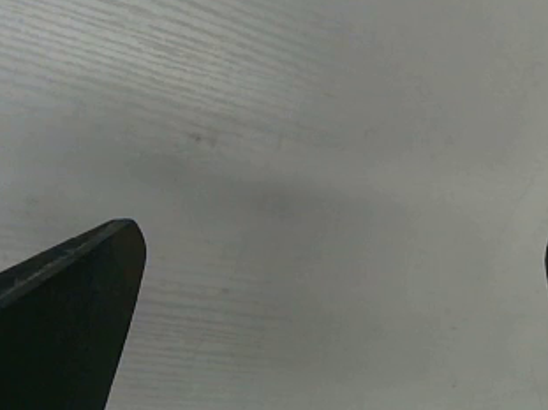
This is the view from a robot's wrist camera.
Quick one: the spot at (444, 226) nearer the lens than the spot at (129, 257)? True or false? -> False
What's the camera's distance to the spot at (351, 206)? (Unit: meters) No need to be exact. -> 0.28
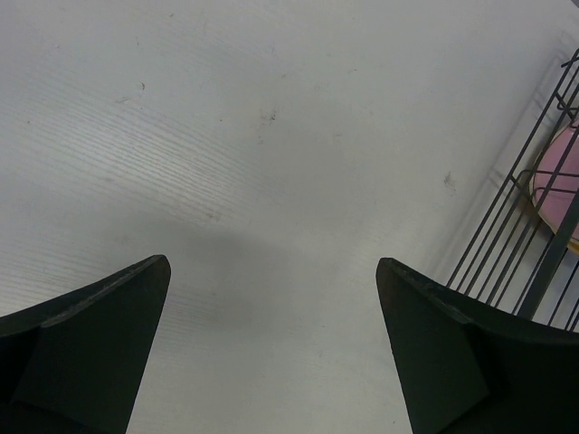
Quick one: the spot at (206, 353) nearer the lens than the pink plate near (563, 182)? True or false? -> True
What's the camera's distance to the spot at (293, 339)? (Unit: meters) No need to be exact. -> 0.30
